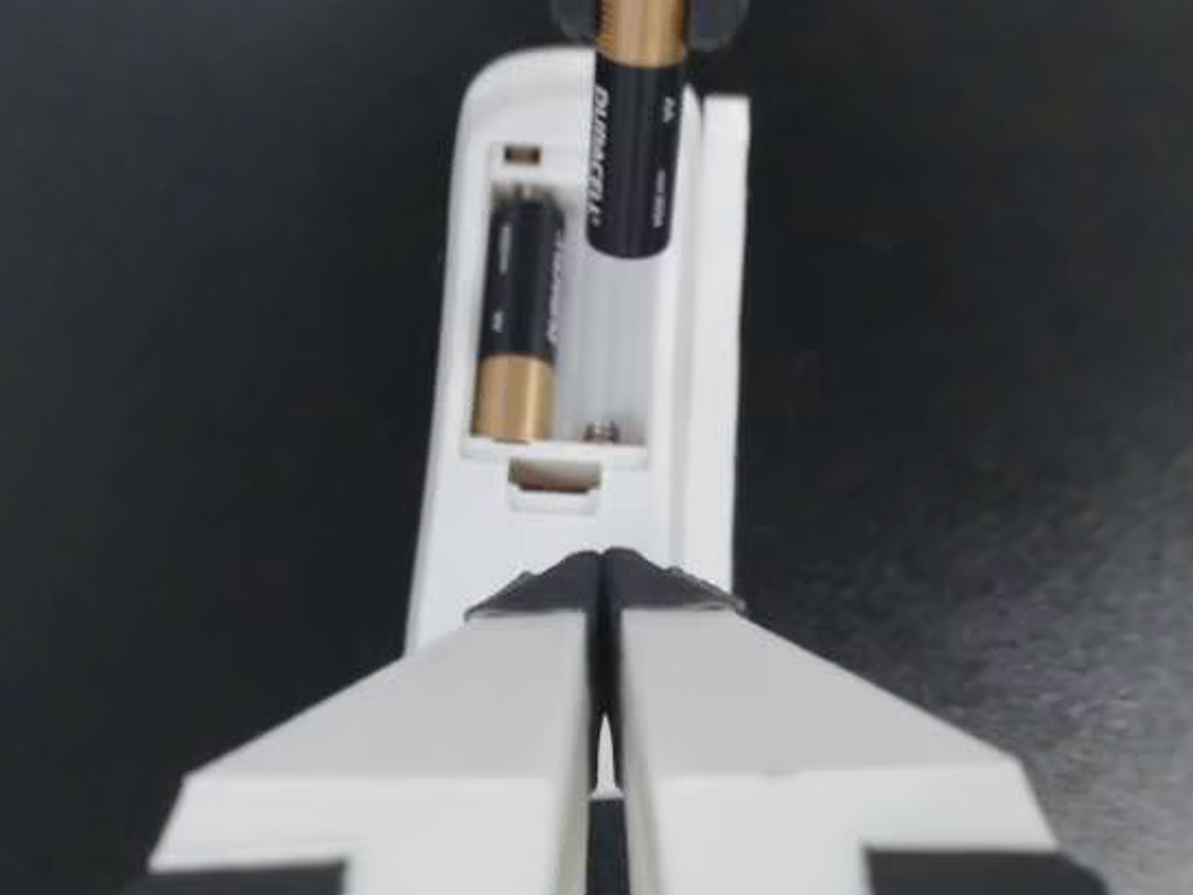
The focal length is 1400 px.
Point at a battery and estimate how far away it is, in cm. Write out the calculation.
Location: (526, 219)
Edge pixels: (484, 312), (556, 316)
Size in the image = √((556 − 484)² + (316 − 312)²) = 72 px
Physical size ≈ 1.2 cm
Depth = focal length × physical size ÷ size in the image = 1400 × 1.2 ÷ 72 = 23.3 cm
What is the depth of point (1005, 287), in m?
0.27
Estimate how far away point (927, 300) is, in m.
0.27
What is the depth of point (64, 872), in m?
0.24
